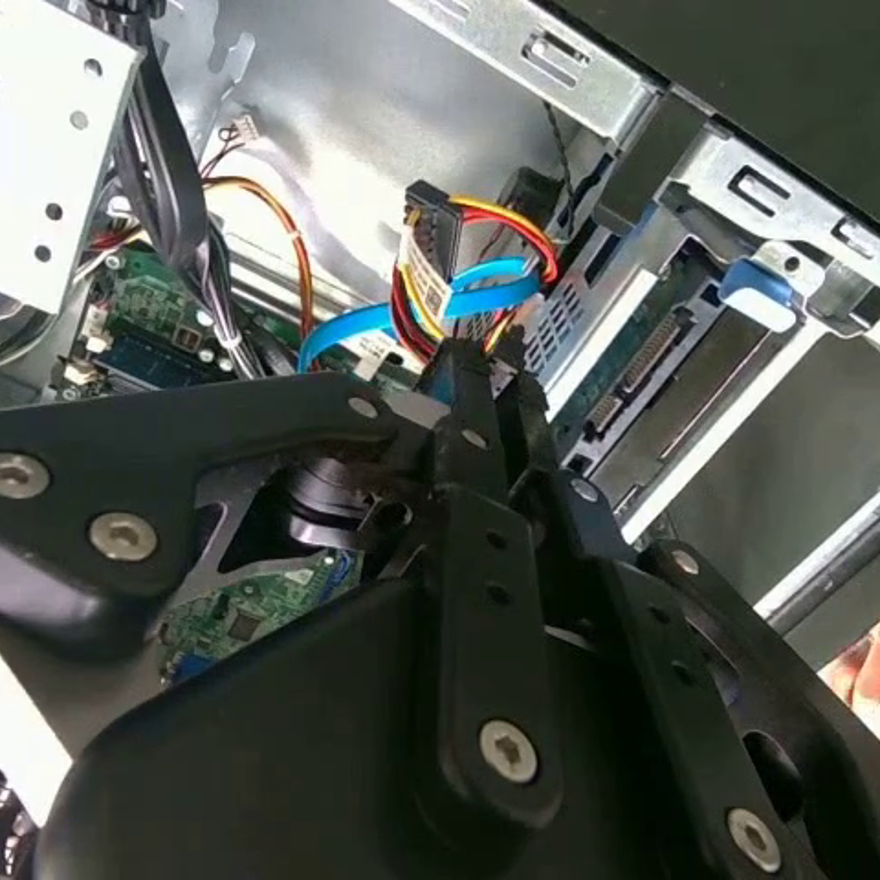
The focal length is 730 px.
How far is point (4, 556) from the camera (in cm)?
6.3
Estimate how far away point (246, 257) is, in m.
0.315
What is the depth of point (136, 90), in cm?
16.6
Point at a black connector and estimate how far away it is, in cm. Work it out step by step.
Position in the image: (439, 230)
Edges: (417, 237), (459, 218)
Span in the image = √((459 − 417)² + (237 − 218)²) = 46 px
True span ≈ 1.2 cm
Depth = focal length × true span ÷ span in the image = 730 × 1.2 ÷ 46 = 19.0 cm
